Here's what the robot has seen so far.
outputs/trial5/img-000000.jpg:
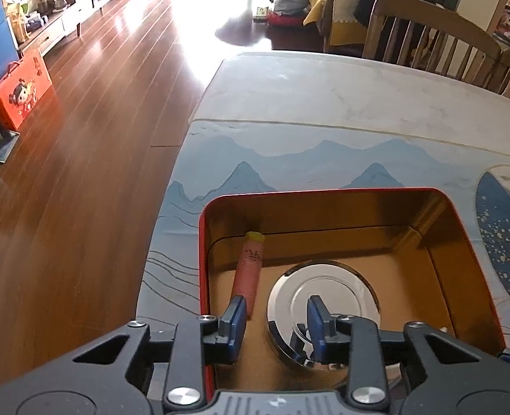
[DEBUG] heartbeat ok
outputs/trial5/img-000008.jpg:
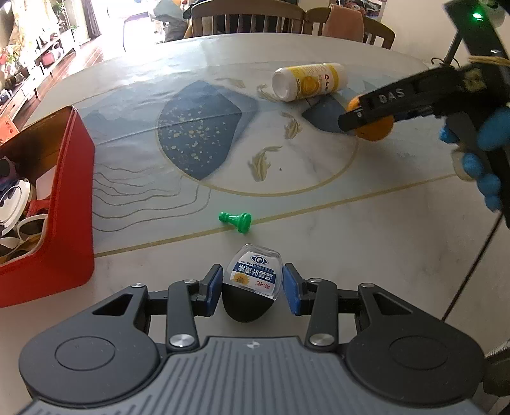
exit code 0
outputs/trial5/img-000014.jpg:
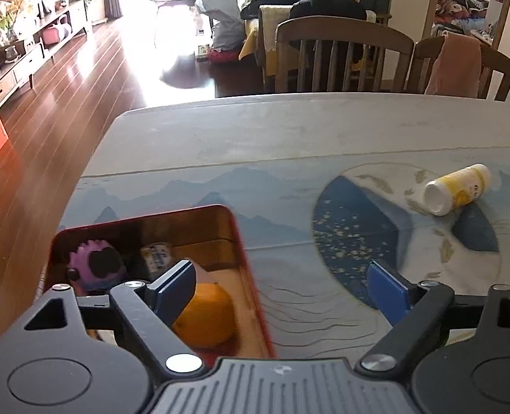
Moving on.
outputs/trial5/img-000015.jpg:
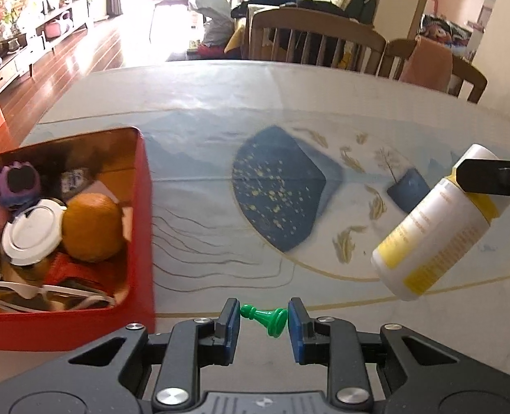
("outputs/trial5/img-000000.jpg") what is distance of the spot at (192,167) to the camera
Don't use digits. Twelve inches
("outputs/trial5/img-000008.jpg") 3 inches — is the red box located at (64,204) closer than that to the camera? Nope
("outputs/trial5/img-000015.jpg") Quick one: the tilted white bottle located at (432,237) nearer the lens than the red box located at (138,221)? Yep
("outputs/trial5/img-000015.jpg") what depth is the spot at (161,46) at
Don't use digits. One hundred three inches
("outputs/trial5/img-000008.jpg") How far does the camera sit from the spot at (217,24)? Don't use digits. Twenty-nine inches
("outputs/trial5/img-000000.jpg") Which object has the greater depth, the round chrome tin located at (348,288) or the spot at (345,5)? The spot at (345,5)
